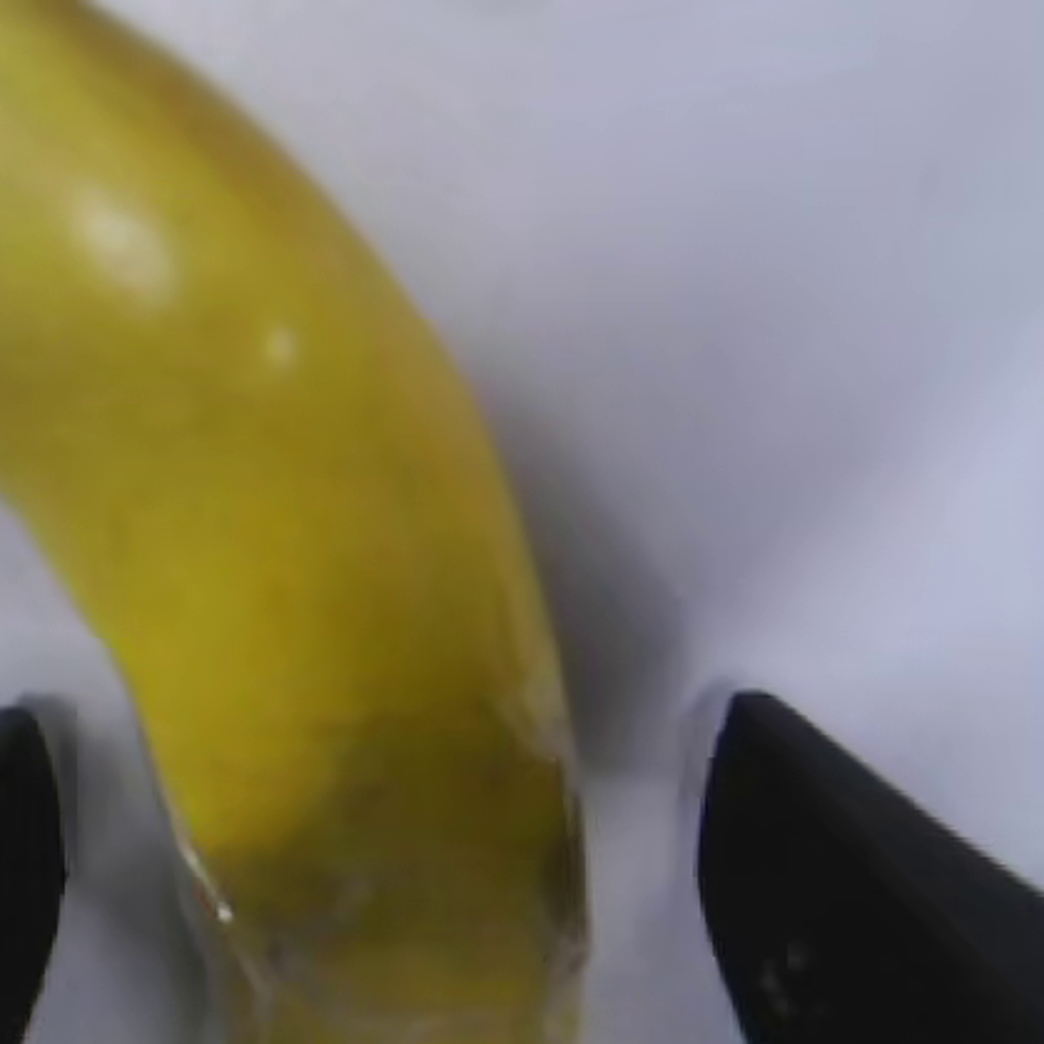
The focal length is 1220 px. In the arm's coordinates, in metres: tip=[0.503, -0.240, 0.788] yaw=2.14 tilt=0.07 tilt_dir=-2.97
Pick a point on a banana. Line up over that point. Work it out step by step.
Banana: pixel (275, 574)
Where the gripper would land: (389, 809)
Gap right in the image ≈ -0.010 m
Gap up in the image ≈ 0.033 m
Image right, in the arm's axes = (cos(yaw), sin(yaw)) = (cos(2.14), sin(2.14)) = (-0.539, 0.842)
Image up, in the arm's axes = (-sin(yaw), cos(yaw)) = (-0.842, -0.539)
Move = gap right × image right + gap up × image up = -0.010 × (-0.539, 0.842) + 0.033 × (-0.842, -0.539) = (-0.022, -0.026) m
Target = tip + move = (0.503, -0.240) + (-0.022, -0.026) = (0.481, -0.266) m
Length of the move = √((-0.022)² + (-0.026)²) = 0.034 m
Already lined up (within 0.02 m)? 0.034 ≥ 0.02, so no
